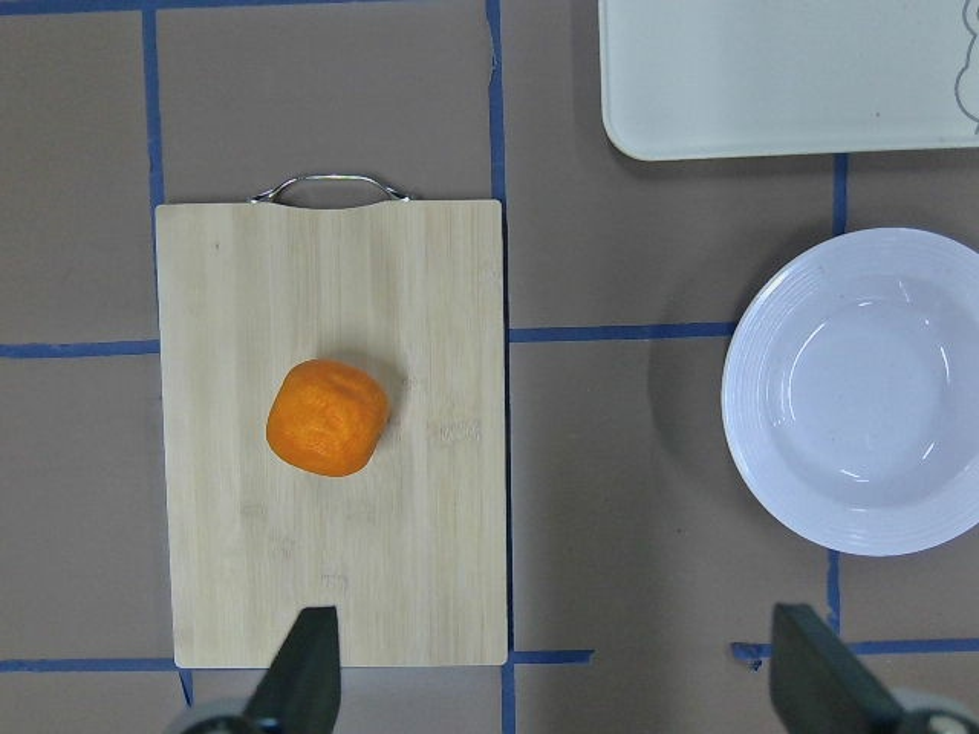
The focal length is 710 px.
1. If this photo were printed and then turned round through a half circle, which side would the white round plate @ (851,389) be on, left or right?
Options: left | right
left
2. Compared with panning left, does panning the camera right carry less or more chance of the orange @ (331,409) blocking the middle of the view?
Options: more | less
less
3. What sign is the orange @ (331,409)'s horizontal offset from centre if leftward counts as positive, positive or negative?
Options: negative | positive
positive
